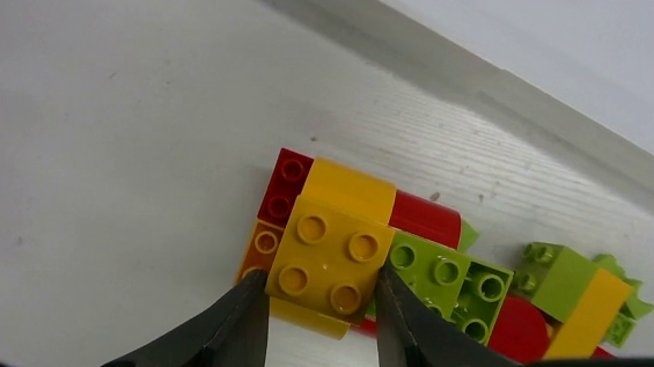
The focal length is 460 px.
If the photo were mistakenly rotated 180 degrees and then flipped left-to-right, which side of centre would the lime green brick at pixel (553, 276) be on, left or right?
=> Right
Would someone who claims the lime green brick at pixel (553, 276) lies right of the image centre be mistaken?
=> No
